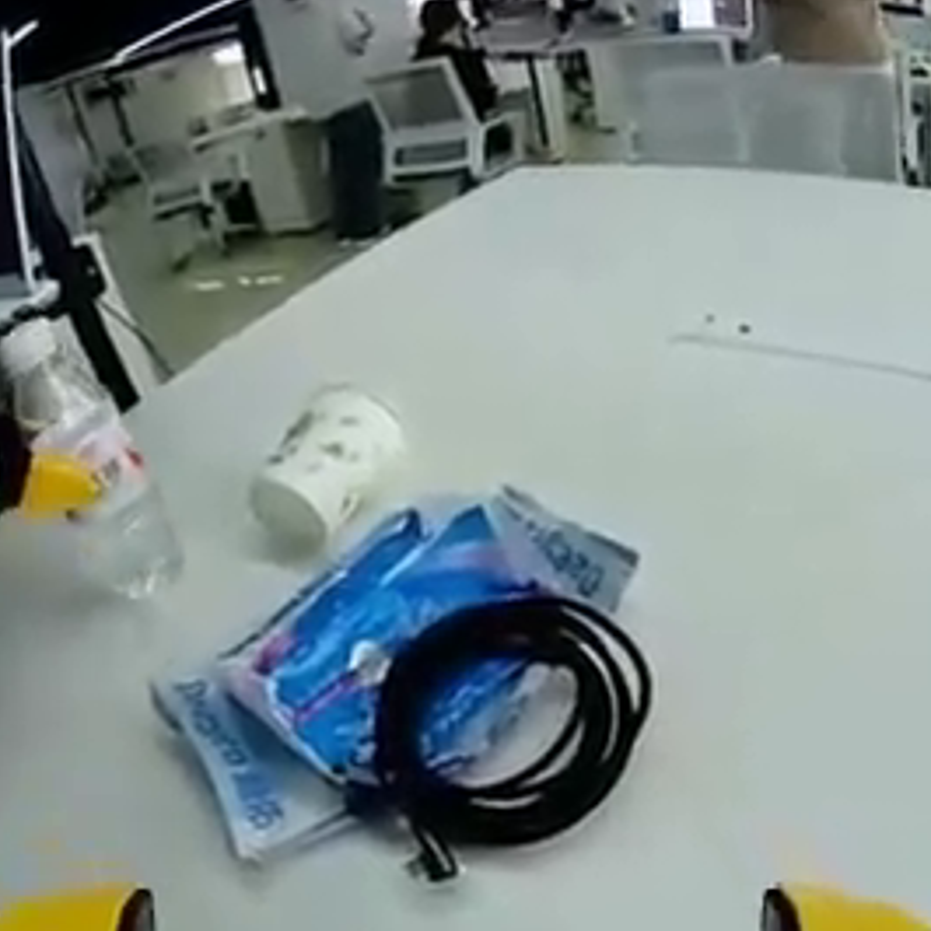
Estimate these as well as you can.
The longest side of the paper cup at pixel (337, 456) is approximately 10 cm.
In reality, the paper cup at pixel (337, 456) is 6 cm wide.
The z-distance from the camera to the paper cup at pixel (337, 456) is 41 cm.
